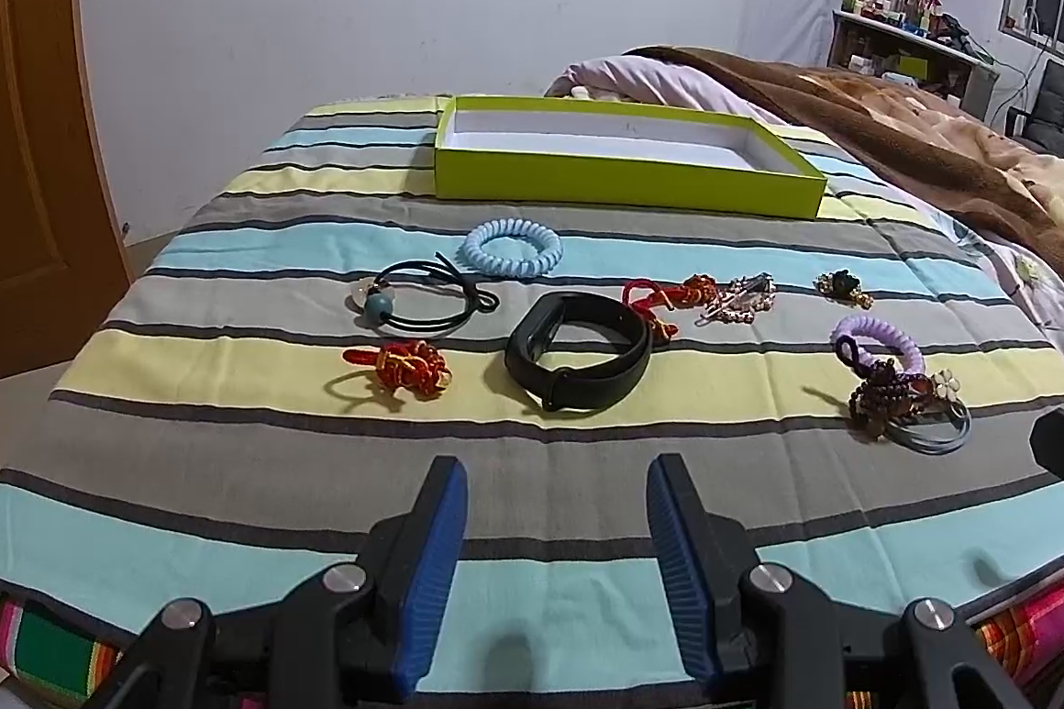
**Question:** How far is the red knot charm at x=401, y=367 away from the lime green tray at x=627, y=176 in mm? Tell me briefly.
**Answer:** About 209 mm.

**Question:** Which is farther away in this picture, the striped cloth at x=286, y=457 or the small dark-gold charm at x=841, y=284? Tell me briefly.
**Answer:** Farther: the small dark-gold charm

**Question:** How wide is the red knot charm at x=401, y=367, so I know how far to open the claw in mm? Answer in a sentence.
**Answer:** I'd put it at 22 mm.

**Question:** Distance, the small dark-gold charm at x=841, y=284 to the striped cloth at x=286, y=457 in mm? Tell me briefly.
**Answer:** Looks like 294 mm.

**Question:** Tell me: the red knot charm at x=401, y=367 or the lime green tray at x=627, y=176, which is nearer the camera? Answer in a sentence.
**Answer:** That's the red knot charm.

